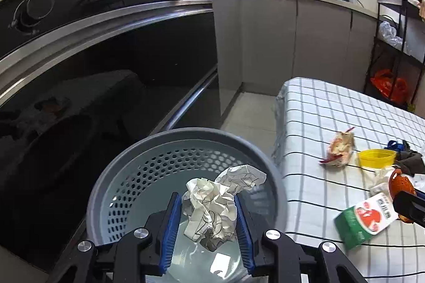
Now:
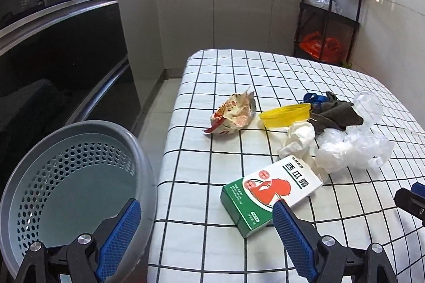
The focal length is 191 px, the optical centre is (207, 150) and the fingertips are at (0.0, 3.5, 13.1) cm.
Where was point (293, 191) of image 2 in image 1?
[382, 220]
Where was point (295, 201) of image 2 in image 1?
[382, 228]
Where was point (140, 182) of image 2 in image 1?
[281, 198]
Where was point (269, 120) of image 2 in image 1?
[366, 160]
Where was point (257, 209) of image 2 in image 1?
[362, 231]
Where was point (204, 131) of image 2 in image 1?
[319, 161]
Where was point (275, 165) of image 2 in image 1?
[372, 199]
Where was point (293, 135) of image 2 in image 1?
[384, 177]
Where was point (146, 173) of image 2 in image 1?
[284, 192]
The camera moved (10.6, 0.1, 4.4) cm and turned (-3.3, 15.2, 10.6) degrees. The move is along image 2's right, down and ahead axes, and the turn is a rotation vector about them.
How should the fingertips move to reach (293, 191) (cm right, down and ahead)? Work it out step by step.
In image 1: (382, 220)
Lens distortion: too large to triangulate
Depth by eye ≈ 17.1 cm
Right of the camera ≈ 8.5 cm
Down from the camera ≈ 4.0 cm
From the fingertips = (right, down, depth) - fingertips = (8.5, 4.0, 17.1) - (0.0, 3.5, 13.1) = (8.5, 0.5, 4.0) cm
Between the fingers? no
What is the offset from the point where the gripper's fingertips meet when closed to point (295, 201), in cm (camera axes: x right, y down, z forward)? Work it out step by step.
In image 1: (382, 228)
Lens distortion: too large to triangulate
Depth by eye ≈ 16.4 cm
Right of the camera ≈ 8.4 cm
Down from the camera ≈ 4.8 cm
From the fingertips = (right, down, depth) - fingertips = (8.4, 4.8, 16.4) - (0.0, 3.5, 13.1) = (8.4, 1.3, 3.3) cm
Between the fingers? no
